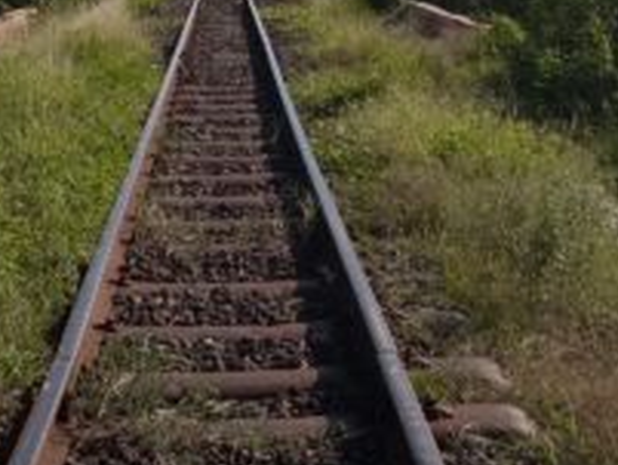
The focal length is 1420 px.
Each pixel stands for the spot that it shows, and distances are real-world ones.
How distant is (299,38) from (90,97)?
7.23 metres

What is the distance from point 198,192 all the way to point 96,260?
2157 mm

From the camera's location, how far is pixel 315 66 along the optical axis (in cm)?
1534

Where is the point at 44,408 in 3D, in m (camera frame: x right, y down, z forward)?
(-0.86, 0.57, 4.58)

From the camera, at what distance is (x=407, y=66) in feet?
45.6

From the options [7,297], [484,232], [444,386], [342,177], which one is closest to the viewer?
[444,386]

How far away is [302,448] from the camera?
14.9 ft

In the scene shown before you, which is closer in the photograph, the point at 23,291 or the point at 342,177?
the point at 23,291

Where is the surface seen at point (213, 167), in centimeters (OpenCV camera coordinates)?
(-63, -43, 942)

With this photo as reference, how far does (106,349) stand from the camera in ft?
17.9

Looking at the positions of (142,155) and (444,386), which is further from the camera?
(142,155)

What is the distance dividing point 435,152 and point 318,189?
161cm

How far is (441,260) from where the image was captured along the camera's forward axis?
269 inches

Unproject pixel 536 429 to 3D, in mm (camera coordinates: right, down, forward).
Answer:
(733, 637, 4727)

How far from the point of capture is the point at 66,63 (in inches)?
544

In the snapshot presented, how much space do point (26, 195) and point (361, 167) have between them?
7.61 ft

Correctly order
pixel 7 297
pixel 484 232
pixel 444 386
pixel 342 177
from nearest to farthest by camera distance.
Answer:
1. pixel 444 386
2. pixel 7 297
3. pixel 484 232
4. pixel 342 177

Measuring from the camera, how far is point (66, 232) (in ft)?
23.9

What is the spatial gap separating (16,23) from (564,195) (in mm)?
12879

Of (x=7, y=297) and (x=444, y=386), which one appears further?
(x=7, y=297)

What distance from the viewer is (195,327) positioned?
581cm

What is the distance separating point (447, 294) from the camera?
637cm

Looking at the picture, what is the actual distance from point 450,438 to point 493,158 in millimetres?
4473
